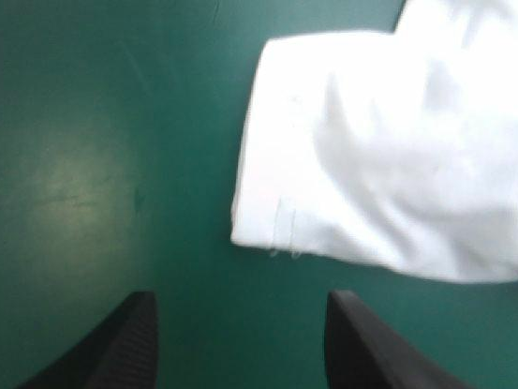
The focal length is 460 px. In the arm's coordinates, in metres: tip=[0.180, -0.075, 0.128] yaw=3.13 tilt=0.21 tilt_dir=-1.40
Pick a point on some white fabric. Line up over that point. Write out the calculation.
White fabric: at (392, 149)
Where the gripper would land: (249, 264)
Error right in the picture ≈ 0.050 m
Error up in the picture ≈ 0.042 m
Picture right, in the arm's axes = (cos(yaw), sin(yaw)) = (cos(3.13), sin(3.13)) = (-1.000, 0.012)
Picture up, in the arm's axes = (-sin(yaw), cos(yaw)) = (-0.012, -1.000)
Move = error right · picture right + error up · picture up = 0.050 · (-1.000, 0.012) + 0.042 · (-0.012, -1.000) = (-0.051, -0.041) m
Goal = tip + move = (0.180, -0.075) + (-0.051, -0.041) = (0.129, -0.116) m
Distance to move = √((-0.051)² + (-0.041)²) = 0.065 m
Lined up to begin with (within 0.02 m)? 0.065 ≥ 0.02, so no
